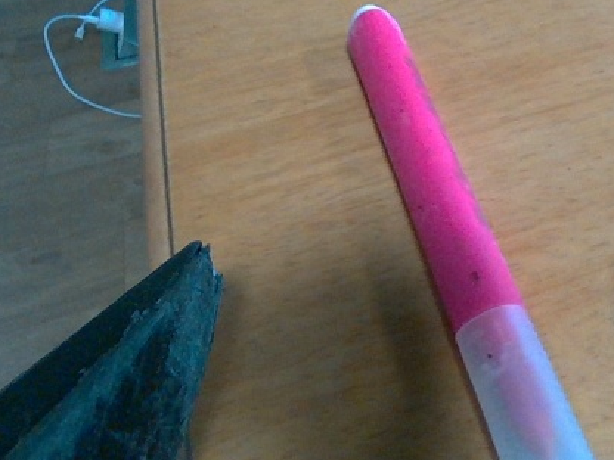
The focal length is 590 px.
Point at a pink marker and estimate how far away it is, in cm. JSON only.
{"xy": [535, 431], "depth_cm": 9.8}
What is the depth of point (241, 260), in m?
0.134
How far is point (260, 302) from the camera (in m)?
0.127
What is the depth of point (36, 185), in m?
0.836
